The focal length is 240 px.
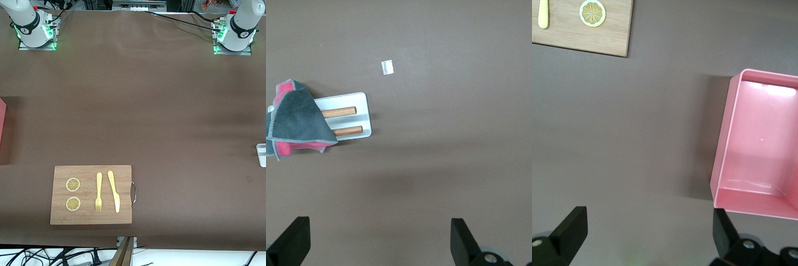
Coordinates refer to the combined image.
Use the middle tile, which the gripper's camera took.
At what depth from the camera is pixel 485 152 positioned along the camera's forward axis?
0.56 metres

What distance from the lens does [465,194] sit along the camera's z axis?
0.58m

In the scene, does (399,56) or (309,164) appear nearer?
(399,56)

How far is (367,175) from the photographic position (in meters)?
0.58

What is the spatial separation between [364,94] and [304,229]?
437 mm

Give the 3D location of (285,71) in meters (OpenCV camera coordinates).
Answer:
(-0.266, -0.144, 0.556)

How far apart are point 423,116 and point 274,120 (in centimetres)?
31.0

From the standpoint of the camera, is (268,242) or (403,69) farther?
(268,242)

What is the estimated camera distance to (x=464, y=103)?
550mm

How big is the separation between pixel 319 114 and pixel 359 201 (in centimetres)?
25.5

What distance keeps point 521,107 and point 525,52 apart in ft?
0.40

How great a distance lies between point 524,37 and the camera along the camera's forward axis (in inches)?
20.63

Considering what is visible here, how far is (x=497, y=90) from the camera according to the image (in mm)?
543

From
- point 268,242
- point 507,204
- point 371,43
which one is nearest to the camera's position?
point 371,43

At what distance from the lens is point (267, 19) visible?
21.28 inches

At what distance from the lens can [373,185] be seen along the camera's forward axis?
1.925ft

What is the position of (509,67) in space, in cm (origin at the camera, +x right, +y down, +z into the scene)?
(24.8, -14.7, 53.4)
